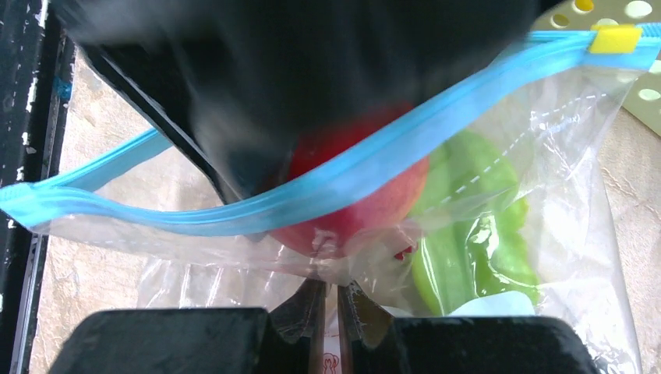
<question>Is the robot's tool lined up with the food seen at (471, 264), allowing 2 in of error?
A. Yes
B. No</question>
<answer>B</answer>
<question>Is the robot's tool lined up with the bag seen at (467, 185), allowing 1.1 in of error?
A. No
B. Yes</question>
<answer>A</answer>
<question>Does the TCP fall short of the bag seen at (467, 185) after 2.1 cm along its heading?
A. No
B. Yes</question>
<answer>B</answer>
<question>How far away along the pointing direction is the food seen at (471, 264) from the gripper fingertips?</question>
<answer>1.1 cm.</answer>
